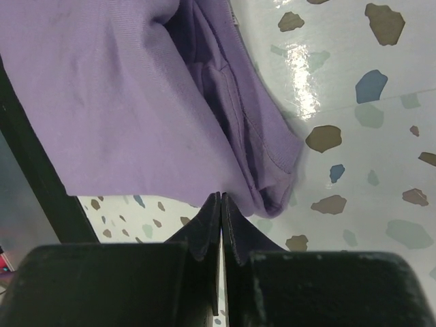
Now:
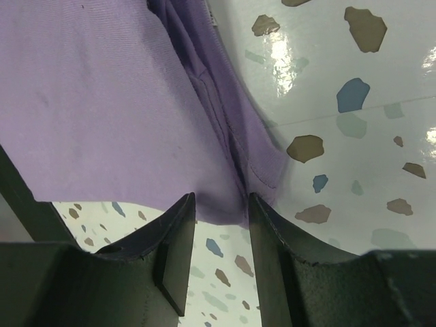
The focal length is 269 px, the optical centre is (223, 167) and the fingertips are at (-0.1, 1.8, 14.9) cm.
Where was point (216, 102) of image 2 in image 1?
[235, 94]
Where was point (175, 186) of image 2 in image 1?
[191, 176]
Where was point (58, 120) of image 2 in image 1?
[90, 119]
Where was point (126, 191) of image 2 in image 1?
[149, 184]
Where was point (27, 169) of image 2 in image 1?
[62, 166]
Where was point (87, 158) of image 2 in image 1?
[115, 153]
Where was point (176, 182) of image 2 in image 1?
[192, 173]
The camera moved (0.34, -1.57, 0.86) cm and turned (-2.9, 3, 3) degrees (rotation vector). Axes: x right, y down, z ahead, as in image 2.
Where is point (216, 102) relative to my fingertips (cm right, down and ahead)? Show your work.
Same point in image 1: (235, 94)
Lens distortion: small
With the camera's turn undone = (235, 94) rotated by (2.9, -3, -3) degrees = (217, 79)
Disparity in y = 79 - 102 = -23 px
Pixels from centre = 79 - 167 = -88 px
Depth = (focal length * move down - pixels from centre * move ahead) / disparity = (269 * (-1.57) - (-88) * 0.86) / (-23) = (-422.33 - (-75.68)) / (-23) = -346.65 / (-23) = 15.1 cm
Right of the camera = (x - centre x) * depth / focal length = (216 - 223) * 15.1 / 269 = -0.4 cm
Down from the camera = (y - centre y) * depth / focal length = (102 - 167) * 15.1 / 269 = -3.6 cm
From the fingertips = (right, down, depth) - fingertips = (-0.4, -3.6, 15.1) - (-0.1, 1.8, 14.9) = (-0.3, -5.4, 0.2) cm
Between the fingers? no
